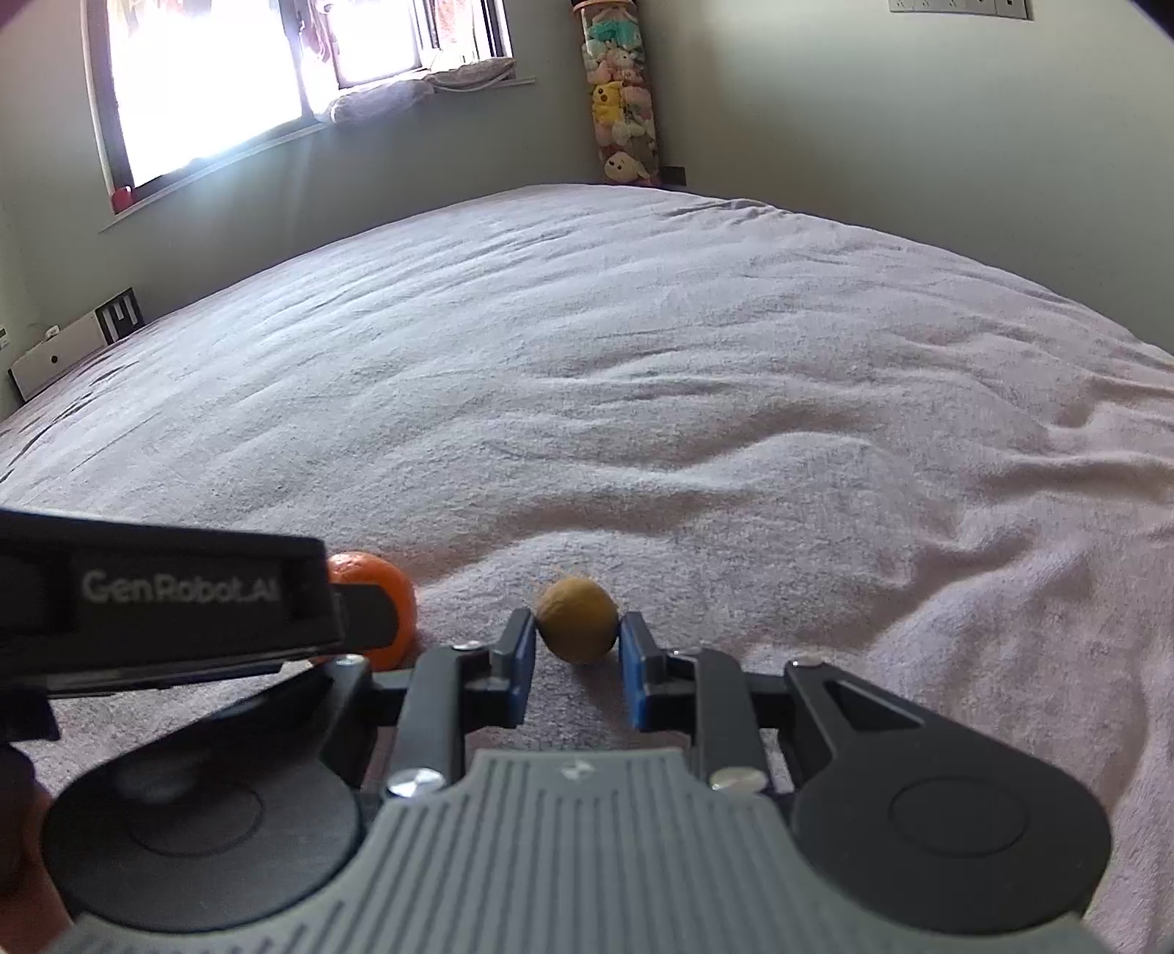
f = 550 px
Picture the camera frozen in place: which way must the mandarin move to reach the horizontal centre of the image?
right
Quick one: the small round brown fruit @ column 577, row 618 narrower than 1 cm?
nope
